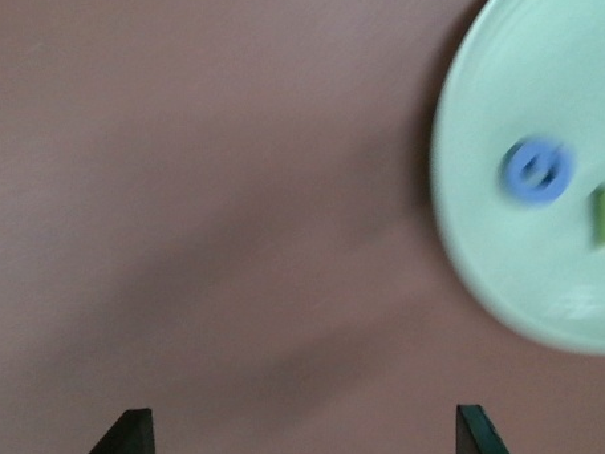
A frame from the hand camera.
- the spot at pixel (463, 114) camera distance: 225 mm
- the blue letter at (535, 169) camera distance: 234 mm
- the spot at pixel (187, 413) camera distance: 275 mm
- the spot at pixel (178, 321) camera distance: 261 mm
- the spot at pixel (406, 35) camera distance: 225 mm
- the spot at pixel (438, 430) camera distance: 280 mm
